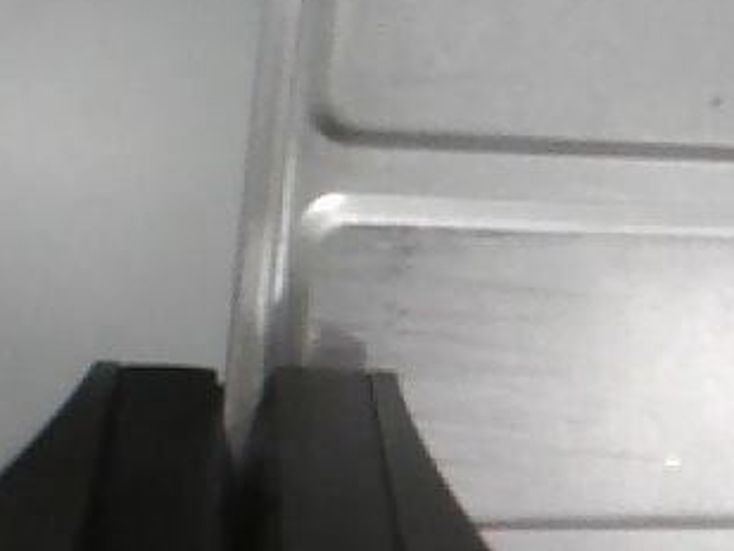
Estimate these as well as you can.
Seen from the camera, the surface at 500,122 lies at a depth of 5.6 inches.
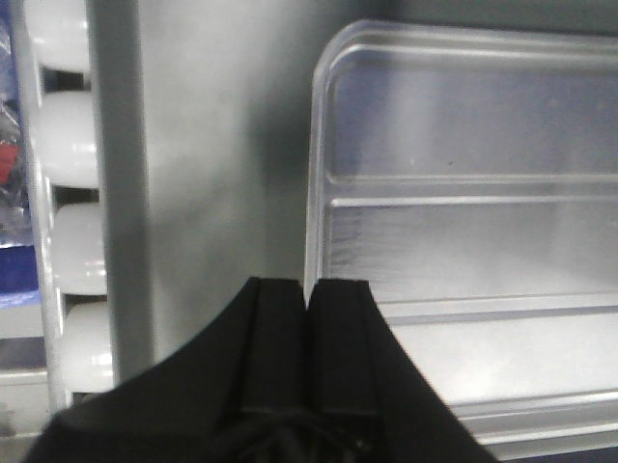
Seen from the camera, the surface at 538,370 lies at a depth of 7.5 inches.
